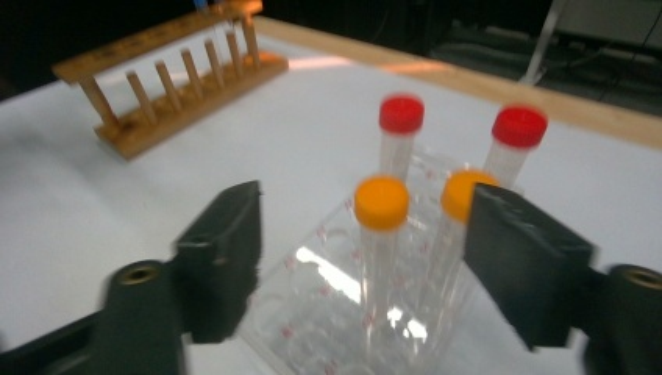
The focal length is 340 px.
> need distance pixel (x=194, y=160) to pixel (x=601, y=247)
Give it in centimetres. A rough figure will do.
about 35 cm
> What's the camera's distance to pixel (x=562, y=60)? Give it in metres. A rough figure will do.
about 1.64 m
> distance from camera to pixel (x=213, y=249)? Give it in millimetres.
about 67 mm
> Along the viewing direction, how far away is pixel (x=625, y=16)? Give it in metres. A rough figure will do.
about 1.24 m
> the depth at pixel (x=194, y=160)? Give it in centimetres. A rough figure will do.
about 34 cm
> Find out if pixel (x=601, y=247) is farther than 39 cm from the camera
no
